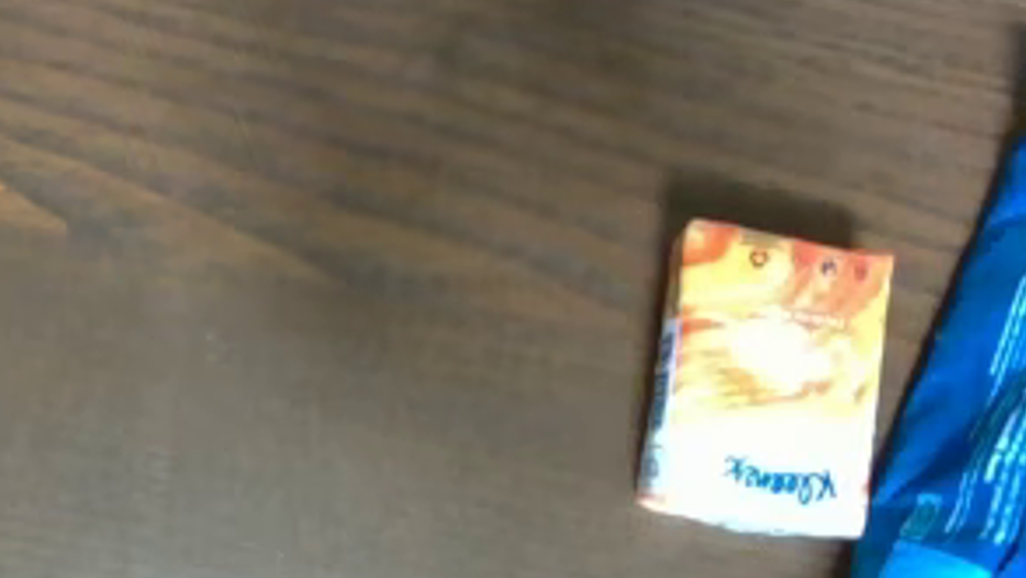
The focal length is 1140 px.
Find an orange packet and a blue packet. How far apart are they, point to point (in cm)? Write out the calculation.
Orange packet: pixel (772, 348), depth: about 28.6 cm
Blue packet: pixel (1020, 429), depth: about 28.4 cm
Gap in the image plane: about 6.5 cm
Depth gap = 28.6 - 28.4 = 0.2 cm
Total distance = sqrt(gap in the image plane^2 + depth gap^2) = sqrt(6.5^2 + 0.2^2) = 6.5 cm
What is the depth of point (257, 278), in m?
0.322
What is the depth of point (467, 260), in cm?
32.3
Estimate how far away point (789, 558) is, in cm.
31.0
